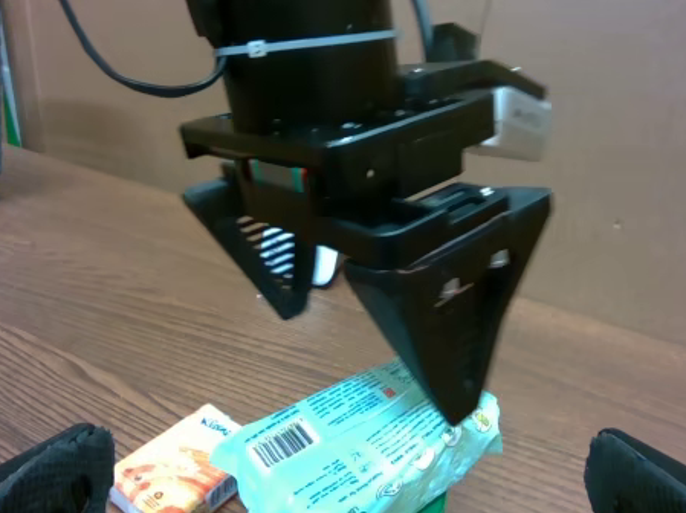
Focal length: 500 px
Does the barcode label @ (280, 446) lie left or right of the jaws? left
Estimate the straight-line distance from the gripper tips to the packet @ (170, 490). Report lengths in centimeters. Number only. 21.7
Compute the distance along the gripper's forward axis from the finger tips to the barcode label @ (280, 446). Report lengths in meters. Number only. 0.073
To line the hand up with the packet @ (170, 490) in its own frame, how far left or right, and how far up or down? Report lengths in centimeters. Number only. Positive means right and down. -9.9, 15.0
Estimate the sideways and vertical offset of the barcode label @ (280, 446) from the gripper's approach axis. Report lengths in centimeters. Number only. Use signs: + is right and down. -2.8, 7.0
